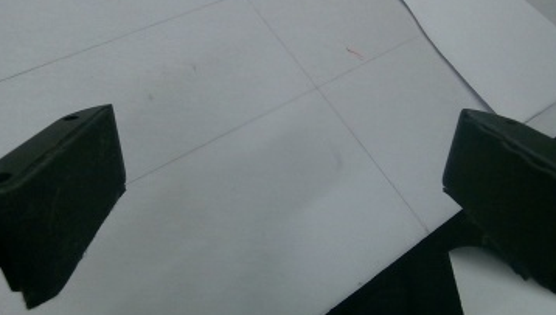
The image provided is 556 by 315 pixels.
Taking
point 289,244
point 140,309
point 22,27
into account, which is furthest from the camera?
point 22,27

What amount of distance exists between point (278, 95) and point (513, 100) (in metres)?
0.160

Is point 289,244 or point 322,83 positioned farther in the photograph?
point 322,83

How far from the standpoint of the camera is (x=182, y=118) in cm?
19.2

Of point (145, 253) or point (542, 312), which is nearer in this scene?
point (145, 253)

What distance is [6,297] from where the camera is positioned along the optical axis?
0.143 metres

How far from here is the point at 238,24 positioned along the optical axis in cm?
22.5

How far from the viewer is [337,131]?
0.672ft

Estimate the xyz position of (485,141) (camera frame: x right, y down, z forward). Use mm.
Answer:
(44, -3, 74)

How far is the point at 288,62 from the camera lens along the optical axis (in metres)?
0.219

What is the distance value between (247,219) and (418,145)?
114 mm

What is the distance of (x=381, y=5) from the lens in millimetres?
252

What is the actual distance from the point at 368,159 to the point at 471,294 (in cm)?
9.9

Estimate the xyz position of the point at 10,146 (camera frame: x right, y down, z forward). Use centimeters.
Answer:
(-14.1, -0.6, 16.9)

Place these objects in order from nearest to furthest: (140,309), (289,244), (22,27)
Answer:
1. (140,309)
2. (289,244)
3. (22,27)

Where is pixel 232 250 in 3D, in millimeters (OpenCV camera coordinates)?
(-23, 47, 169)

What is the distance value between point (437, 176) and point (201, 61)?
15.9 cm

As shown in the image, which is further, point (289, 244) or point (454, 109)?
point (454, 109)

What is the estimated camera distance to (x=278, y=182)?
0.612ft

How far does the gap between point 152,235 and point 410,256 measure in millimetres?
137

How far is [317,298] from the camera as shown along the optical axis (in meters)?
0.167

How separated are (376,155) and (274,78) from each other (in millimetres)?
79

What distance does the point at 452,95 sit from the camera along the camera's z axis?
9.03 inches
